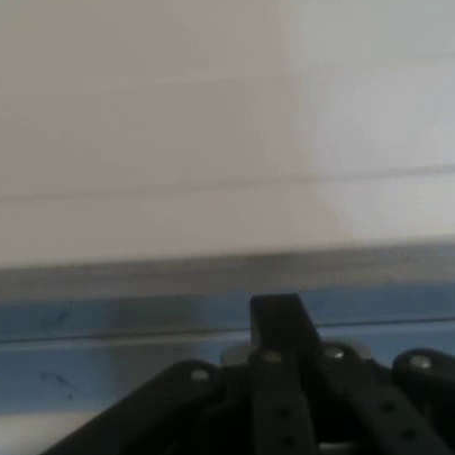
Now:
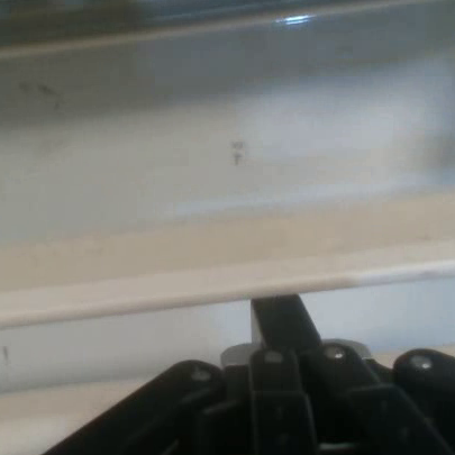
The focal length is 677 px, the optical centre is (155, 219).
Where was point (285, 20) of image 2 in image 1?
hidden
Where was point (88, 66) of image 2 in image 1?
[101, 367]
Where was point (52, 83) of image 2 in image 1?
[69, 381]
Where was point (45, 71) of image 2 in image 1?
[64, 368]
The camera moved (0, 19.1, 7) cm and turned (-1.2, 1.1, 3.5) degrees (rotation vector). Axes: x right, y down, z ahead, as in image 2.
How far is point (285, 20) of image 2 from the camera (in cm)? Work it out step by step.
Match in image 1: hidden, so can't triangulate
Estimated depth ≈ 41.4 cm
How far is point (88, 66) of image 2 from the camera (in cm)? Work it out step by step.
Match in image 1: (101, 367)
Lens distortion: small
Without the rotation = (101, 367) rotated by (1.2, -1.1, -3.5) degrees = (97, 356)
Parallax in y = 356 - 66 = 290 px
Pixels from centre = 356 - 219 = 137 px
Depth = (focal length * move down - pixels from centre * move ahead) / parallax = (677 * 19.1 - 137 * 7) / 290 = (12930.7 - 959) / 290 = 11971.7 / 290 = 41.3 cm
